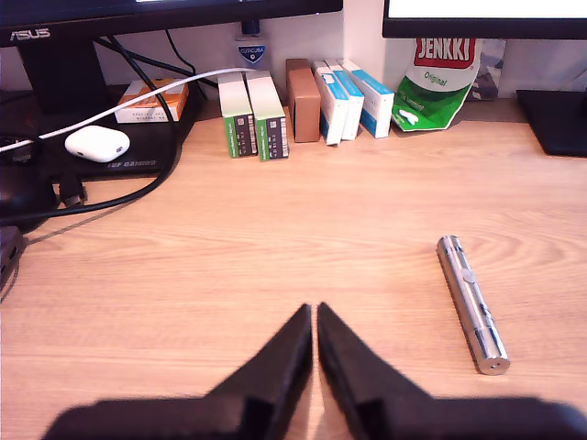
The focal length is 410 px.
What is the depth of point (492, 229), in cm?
34.7
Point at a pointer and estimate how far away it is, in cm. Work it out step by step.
Pixel: (471, 304)
Edge pixels: (457, 311), (484, 300)
Size in the image = √((484 - 457)² + (311 - 300)²) = 29 px
True size ≈ 1.9 cm
Distance from the camera = focal length × true size / size in the image = 410 × 1.9 / 29 = 26.9 cm
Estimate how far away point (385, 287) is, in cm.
29.9
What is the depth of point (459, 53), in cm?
49.5
